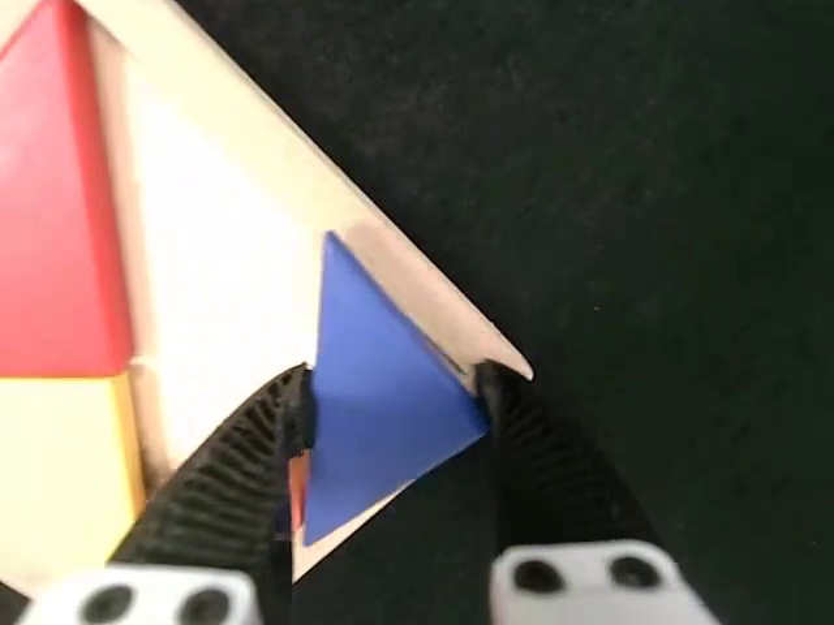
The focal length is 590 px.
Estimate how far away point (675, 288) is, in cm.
13.3
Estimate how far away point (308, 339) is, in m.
0.13
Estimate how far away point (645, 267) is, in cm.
13.1
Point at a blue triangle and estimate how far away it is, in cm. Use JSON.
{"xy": [395, 410], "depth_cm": 12.4}
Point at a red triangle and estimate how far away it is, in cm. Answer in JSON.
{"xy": [65, 326], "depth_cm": 12.1}
